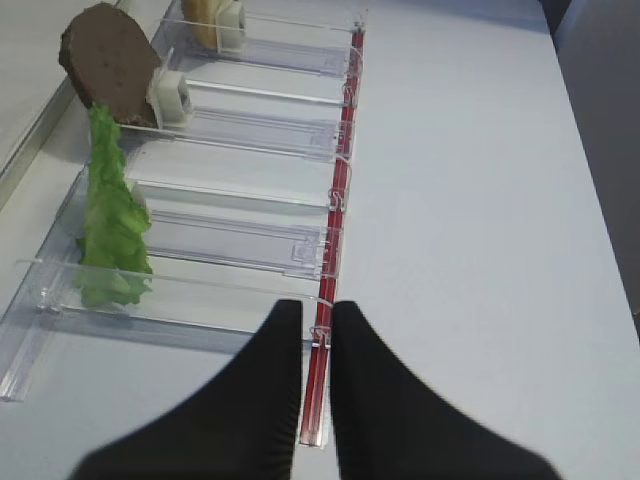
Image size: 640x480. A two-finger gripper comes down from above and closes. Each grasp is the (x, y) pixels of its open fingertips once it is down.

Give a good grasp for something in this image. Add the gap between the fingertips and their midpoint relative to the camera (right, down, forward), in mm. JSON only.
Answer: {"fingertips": [[70, 209], [157, 185]], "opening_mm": 46, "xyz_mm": [-114, -15, 270]}

